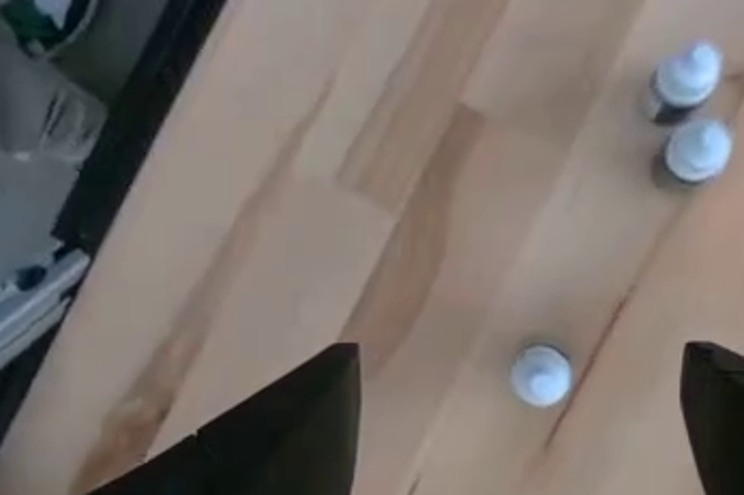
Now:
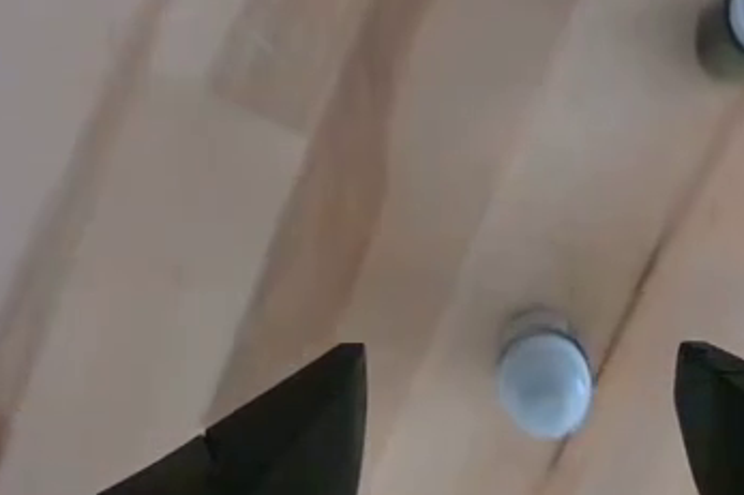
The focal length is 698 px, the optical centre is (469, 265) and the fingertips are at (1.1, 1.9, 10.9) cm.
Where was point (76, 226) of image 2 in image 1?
[236, 263]
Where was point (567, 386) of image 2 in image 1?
[559, 385]
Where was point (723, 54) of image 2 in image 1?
[667, 177]
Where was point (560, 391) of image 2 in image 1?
[554, 388]
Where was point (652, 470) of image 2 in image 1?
[620, 452]
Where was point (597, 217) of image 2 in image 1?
[583, 277]
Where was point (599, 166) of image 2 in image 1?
[586, 244]
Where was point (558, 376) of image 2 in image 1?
[553, 377]
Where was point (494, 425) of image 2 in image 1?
[508, 413]
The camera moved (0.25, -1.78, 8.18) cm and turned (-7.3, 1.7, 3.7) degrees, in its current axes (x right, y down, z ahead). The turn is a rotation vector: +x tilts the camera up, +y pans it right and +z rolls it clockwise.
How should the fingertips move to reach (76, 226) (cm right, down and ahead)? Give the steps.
Match in image 1: (236, 263)
Lens distortion: small
With the camera's turn undone = (236, 263) rotated by (7.3, -1.7, -3.7) degrees = (208, 189)
Parallax in x = 208 − 76 = 132 px
Pixels from centre = 208 − 469 = -261 px
Depth = (focal length × move right − pixels from centre × move ahead) / parallax = (698 × 0.25 − (-261) × 8.18) / 132 = (174.5 − (-2134.98)) / 132 = 2309.48 / 132 = 17.5 cm
Right of the camera = (x − centre x) × depth / focal length = (76 − 469) × 17.5 / 698 = -9.9 cm
Down from the camera = (y − centre y) × depth / focal length = (226 − 265) × 17.5 / 698 = -1.0 cm
From the fingertips = (right, down, depth) − fingertips = (-9.9, -1.0, 17.5) − (1.1, 1.9, 10.9) = (-11.0, -2.9, 6.6) cm
Would closing now pinch that exact spot? no
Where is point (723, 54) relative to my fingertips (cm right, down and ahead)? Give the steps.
Match in image 1: (667, 177)
Lens distortion: small
With the camera's turn undone = (667, 177) rotated by (7.3, -1.7, -3.7) degrees = (640, 73)
Parallax in x = 640 − 723 = -83 px
Pixels from centre = 640 − 469 = 171 px
Depth = (focal length × move right − pixels from centre × move ahead) / parallax = (698 × 0.25 − 171 × 8.18) / (-83) = (174.5 − 1398.78) / (-83) = -1224.28 / (-83) = 14.8 cm
Right of the camera = (x − centre x) × depth / focal length = (723 − 469) × 14.8 / 698 = 5.4 cm
Down from the camera = (y − centre y) × depth / focal length = (54 − 265) × 14.8 / 698 = -4.5 cm
From the fingertips = (right, down, depth) − fingertips = (5.4, -4.5, 14.8) − (1.1, 1.9, 10.9) = (4.3, -6.4, 3.9) cm
Would closing now pinch that exact spot? no
